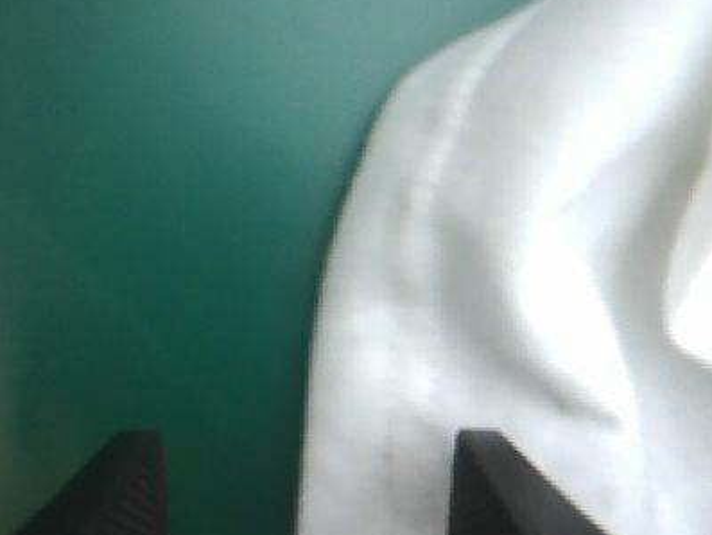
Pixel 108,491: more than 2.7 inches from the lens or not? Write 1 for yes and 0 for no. 1
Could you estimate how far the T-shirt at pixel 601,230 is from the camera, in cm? Maybe 12.0 centimeters.
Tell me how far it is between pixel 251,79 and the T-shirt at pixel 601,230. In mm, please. Roughly 58 millimeters.
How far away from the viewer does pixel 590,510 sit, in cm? The depth is 13.1 centimeters.
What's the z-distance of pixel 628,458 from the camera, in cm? I'd say 12.8 centimeters.
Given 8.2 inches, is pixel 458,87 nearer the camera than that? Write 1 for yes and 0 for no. 1
